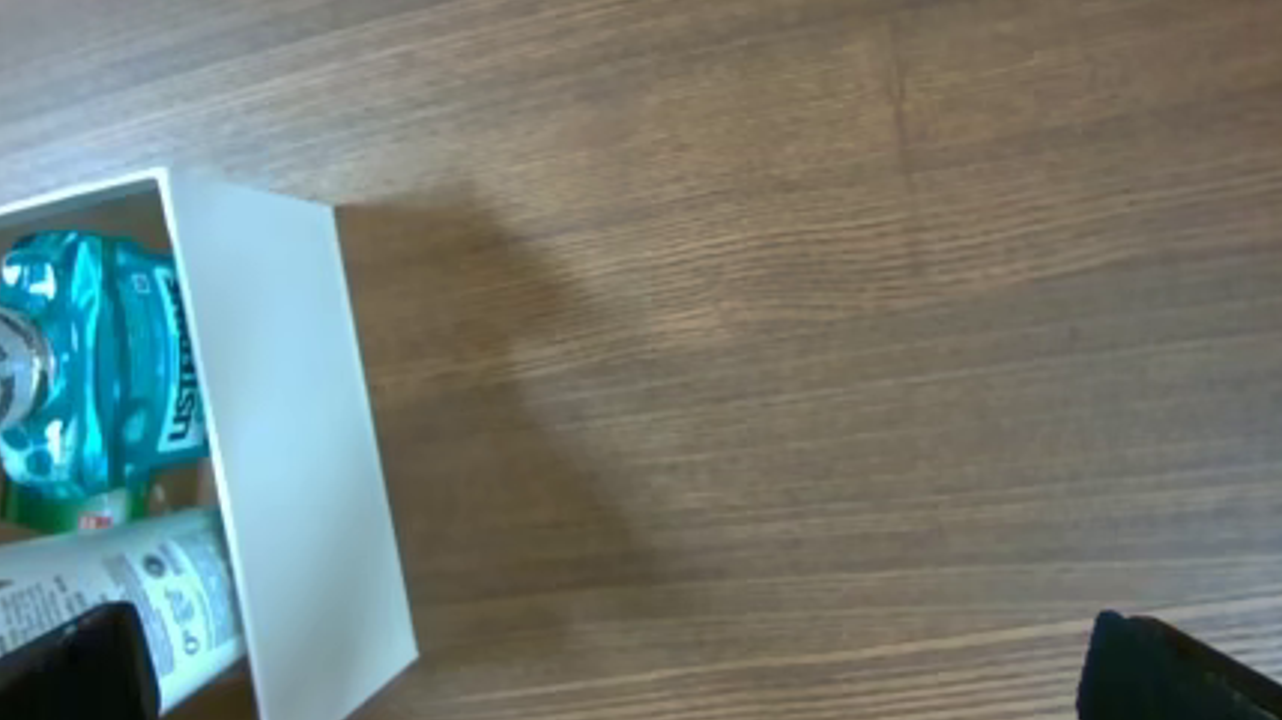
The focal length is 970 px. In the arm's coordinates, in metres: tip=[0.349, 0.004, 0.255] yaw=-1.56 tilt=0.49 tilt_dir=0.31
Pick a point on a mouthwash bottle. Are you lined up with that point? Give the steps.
Mouthwash bottle: pixel (49, 365)
Where the gripper would land: (759, 419)
Gap right in the picture ≈ -0.178 m
Gap up in the picture ≈ 0.022 m
Picture right, in the arm's axes = (cos(yaw), sin(yaw)) = (cos(-1.56), sin(-1.56)) = (0.011, -1.000)
Picture up, in the arm's axes = (-sin(yaw), cos(yaw)) = (1.000, 0.011)
Move = gap right × picture right + gap up × picture up = -0.178 × (0.011, -1.000) + 0.022 × (1.000, 0.011) = (0.020, 0.178) m
New position = tip + move = (0.349, 0.004) + (0.020, 0.178) = (0.369, 0.182) m
Distance to move = √(0.020² + 0.178²) = 0.179 m
Lined up (within 0.02 m)? 0.179 ≥ 0.02, so no
